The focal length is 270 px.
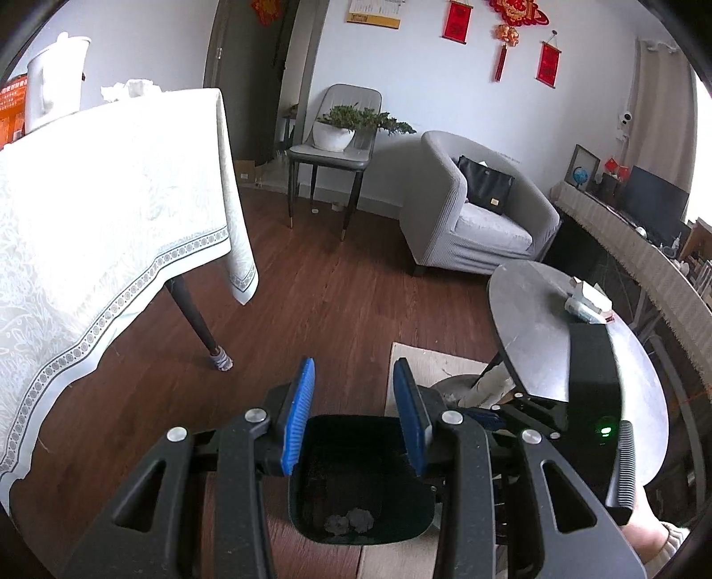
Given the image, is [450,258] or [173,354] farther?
[450,258]

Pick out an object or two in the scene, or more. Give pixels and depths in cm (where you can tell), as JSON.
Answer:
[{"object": "small carton", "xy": [587, 305], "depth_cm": 32.0}, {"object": "dark green trash bin", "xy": [311, 521], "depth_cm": 44.4}, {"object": "clothed table", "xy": [112, 201]}, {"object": "beige rug", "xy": [426, 365], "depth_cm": 88.3}, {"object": "grey armchair", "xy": [481, 222], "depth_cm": 105.0}, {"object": "plant", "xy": [338, 133], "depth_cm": 118.5}]

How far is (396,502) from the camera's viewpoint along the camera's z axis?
43.8 centimetres

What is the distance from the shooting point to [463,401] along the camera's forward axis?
60.0cm

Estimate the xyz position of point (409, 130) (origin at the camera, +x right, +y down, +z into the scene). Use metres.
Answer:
(0.297, -0.883, 1.255)

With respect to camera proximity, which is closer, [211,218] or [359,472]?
[211,218]

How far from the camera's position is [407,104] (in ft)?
4.258

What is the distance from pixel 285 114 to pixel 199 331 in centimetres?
246.1

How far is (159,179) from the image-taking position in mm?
266

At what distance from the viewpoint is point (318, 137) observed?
1219 mm

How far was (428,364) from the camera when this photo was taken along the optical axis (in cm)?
88.8

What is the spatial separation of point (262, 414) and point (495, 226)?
1.235 m

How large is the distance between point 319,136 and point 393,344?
106.3 centimetres

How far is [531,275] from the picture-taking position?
427 mm

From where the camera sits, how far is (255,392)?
699 mm

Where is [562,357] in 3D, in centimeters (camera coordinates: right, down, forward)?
(27.1, 8.1, 27.2)

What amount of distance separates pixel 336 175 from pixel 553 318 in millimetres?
1618

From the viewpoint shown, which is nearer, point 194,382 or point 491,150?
point 194,382
